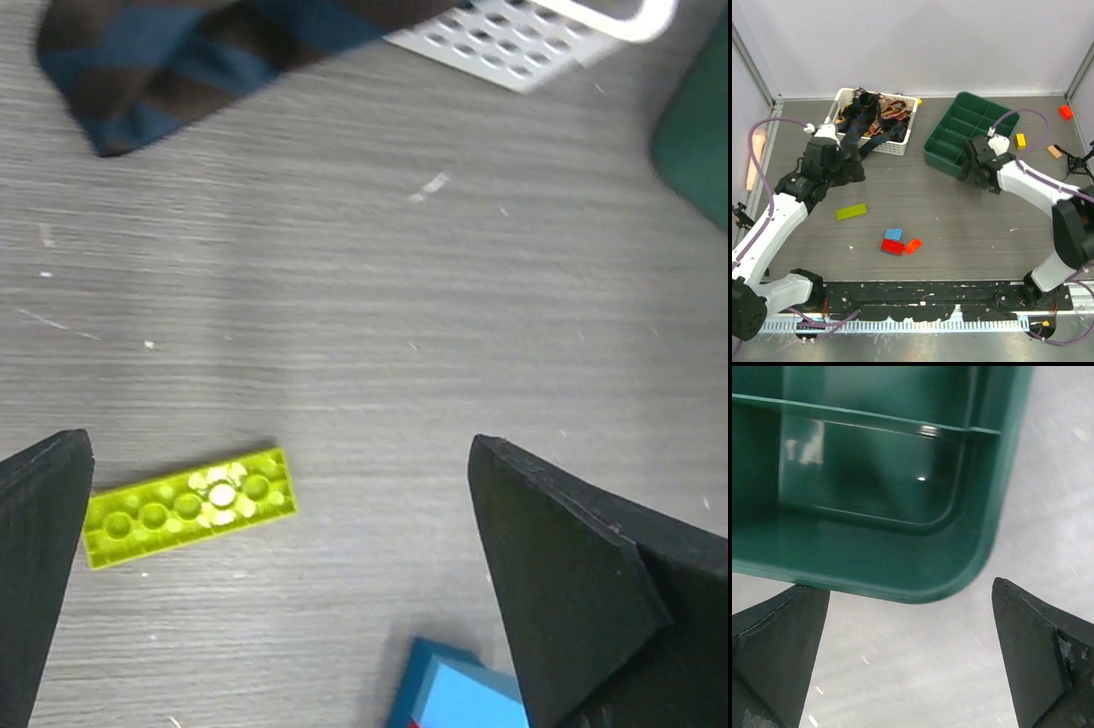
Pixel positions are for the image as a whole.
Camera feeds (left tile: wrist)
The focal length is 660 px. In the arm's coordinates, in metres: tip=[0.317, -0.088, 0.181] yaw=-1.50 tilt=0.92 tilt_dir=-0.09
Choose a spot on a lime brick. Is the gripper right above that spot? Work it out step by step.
Lime brick: at (188, 507)
Where the gripper would land: (210, 415)
Error right in the picture ≈ -0.010 m
Error up in the picture ≈ -0.041 m
Picture right, in the arm's axes = (cos(yaw), sin(yaw)) = (cos(-1.50), sin(-1.50)) = (0.071, -0.997)
Picture up, in the arm's axes = (-sin(yaw), cos(yaw)) = (0.997, 0.071)
Move = error right * picture right + error up * picture up = -0.010 * (0.071, -0.997) + (-0.041) * (0.997, 0.071) = (-0.042, 0.007) m
Target = tip + move = (0.317, -0.088) + (-0.042, 0.007) = (0.275, -0.081) m
Length of the move = sqrt((-0.042)^2 + 0.007^2) = 0.043 m
Lined up (within 0.02 m)? 0.043 >= 0.02, so no
